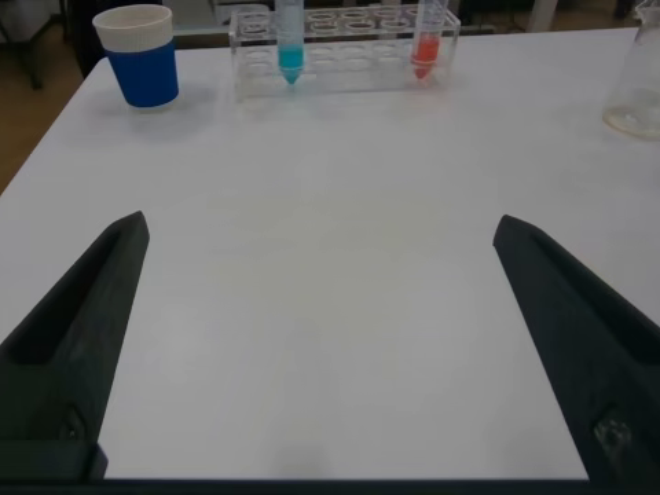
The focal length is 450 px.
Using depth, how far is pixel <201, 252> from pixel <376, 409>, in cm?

About 16.4cm, straight-line.

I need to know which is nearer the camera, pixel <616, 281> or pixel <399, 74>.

Pixel <616, 281> is in front.

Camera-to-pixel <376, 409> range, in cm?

Somewhere near 23.9cm.

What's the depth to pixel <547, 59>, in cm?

Around 58.2cm.

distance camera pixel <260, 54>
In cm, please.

Pixel <260, 54> sits about 52.5cm away.

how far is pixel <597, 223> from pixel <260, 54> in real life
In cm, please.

Close to 39.5cm.

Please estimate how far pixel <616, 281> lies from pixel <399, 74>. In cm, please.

Somewhere around 32.1cm.

